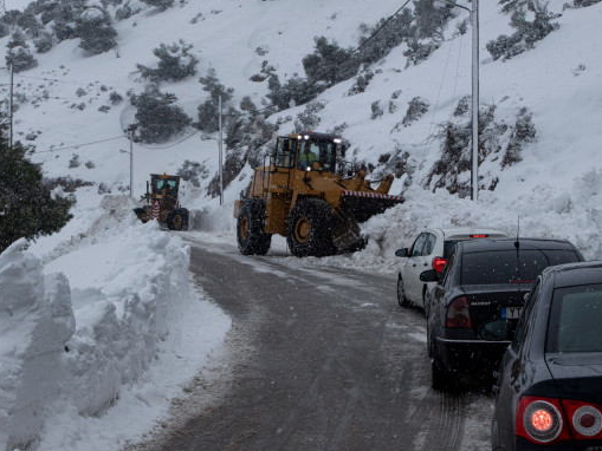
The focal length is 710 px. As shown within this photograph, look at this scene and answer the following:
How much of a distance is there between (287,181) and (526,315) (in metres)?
17.5

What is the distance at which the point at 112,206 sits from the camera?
44.5 m

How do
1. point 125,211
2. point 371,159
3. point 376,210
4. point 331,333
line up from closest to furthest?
point 331,333 → point 376,210 → point 371,159 → point 125,211

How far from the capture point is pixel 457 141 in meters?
26.3

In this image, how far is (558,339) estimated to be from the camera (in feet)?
10.7

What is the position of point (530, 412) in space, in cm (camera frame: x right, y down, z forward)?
(93, 76, 288)

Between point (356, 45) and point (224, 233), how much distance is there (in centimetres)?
3618

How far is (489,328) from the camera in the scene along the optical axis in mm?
4183

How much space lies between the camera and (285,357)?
836 cm

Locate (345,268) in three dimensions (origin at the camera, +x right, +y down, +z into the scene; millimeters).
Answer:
(1190, 1143, 18806)

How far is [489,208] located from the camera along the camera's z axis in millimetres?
17990

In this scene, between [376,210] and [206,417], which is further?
[376,210]

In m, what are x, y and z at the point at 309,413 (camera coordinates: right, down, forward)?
(0.07, 1.61, 6.05)

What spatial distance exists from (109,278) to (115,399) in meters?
3.86

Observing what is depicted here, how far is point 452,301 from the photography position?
6354mm

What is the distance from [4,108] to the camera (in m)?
79.9

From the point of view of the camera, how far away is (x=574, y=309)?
3.41 m

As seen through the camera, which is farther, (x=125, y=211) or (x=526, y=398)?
(x=125, y=211)

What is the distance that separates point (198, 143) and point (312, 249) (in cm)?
5073

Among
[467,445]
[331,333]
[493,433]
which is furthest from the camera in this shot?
[331,333]

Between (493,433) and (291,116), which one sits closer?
(493,433)

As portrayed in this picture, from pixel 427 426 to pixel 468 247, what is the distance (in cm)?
211

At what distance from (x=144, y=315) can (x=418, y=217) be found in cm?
1249
